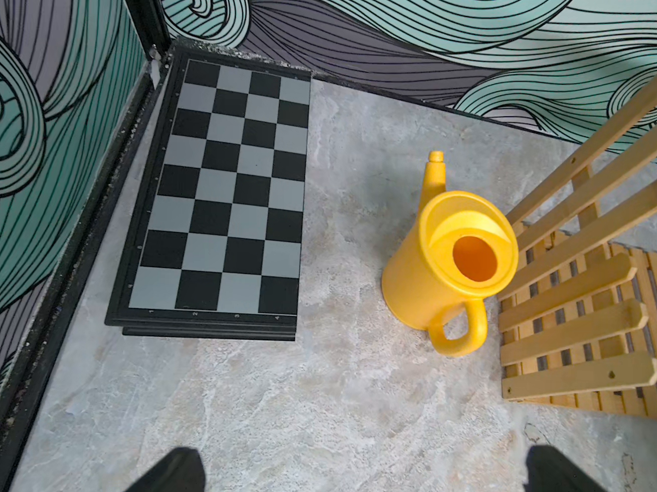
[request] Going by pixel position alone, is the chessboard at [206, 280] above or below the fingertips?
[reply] above
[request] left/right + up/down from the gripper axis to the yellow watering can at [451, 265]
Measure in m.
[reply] 0.073 metres to the right; 0.034 metres down
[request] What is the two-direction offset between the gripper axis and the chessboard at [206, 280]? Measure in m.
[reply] 0.144 metres to the left; 0.060 metres down
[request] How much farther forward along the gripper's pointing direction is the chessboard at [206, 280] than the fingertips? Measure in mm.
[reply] around 213 millimetres
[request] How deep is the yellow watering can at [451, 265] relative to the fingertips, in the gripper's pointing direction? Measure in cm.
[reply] around 19.0 centimetres
